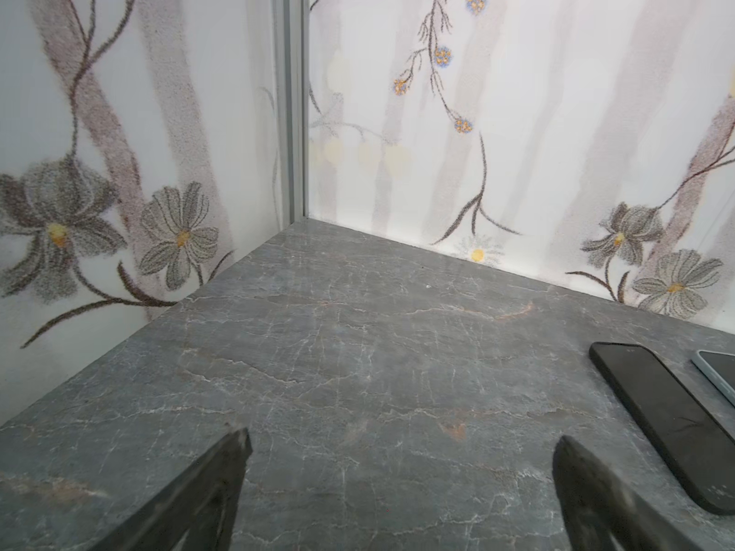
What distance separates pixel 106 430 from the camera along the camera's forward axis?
0.721 ft

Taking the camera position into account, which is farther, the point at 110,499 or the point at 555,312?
the point at 555,312

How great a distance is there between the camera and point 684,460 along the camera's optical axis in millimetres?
213

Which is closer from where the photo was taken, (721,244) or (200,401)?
(200,401)

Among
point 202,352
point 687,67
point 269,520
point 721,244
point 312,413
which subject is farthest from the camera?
point 721,244

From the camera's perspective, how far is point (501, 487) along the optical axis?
7.98 inches

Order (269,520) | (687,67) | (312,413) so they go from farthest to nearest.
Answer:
(687,67)
(312,413)
(269,520)

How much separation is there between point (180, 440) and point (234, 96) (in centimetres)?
34.3

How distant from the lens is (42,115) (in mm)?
236

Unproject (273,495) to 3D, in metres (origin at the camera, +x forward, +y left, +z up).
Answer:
(0.193, 0.055, -0.124)

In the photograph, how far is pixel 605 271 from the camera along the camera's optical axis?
433 mm

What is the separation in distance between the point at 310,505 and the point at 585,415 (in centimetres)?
23.1

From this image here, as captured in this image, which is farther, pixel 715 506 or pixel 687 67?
pixel 687 67

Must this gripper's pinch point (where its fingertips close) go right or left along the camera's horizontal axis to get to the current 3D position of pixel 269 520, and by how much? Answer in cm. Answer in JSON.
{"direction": "left", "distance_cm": 6.4}

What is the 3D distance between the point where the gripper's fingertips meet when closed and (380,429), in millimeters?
148

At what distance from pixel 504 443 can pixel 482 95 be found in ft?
1.267

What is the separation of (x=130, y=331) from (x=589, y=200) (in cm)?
57.2

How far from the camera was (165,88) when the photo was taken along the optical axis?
0.306 m

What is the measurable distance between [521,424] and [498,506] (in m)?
0.068

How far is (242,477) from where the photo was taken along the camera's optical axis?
103mm

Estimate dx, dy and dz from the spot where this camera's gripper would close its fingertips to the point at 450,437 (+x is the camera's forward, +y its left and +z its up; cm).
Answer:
(13.4, -5.5, -6.5)

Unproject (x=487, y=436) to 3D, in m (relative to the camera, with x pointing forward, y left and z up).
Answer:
(0.231, -0.093, -0.116)

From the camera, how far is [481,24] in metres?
0.362

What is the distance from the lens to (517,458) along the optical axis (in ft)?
0.716

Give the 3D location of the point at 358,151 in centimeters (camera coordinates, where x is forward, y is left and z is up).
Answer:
(47.9, 1.2, 18.1)

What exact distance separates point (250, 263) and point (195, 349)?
0.136m

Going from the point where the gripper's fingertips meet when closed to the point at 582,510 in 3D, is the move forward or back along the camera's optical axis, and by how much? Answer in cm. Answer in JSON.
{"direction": "back", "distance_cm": 2.3}
